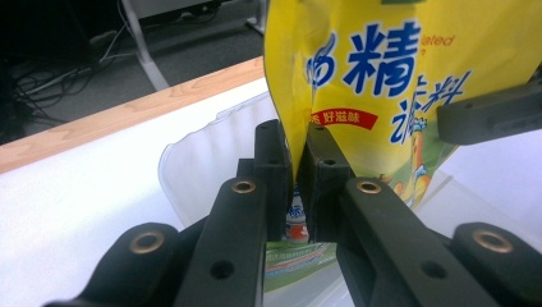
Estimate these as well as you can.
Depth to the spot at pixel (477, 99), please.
0.116 metres.

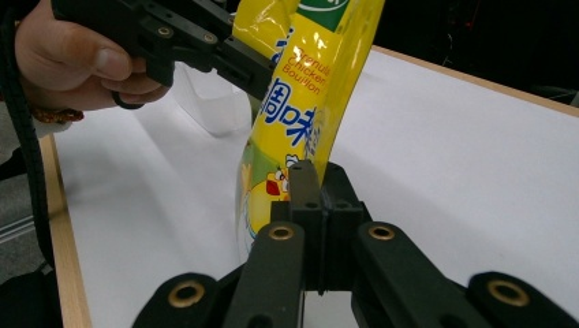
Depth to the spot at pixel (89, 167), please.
0.306 metres.

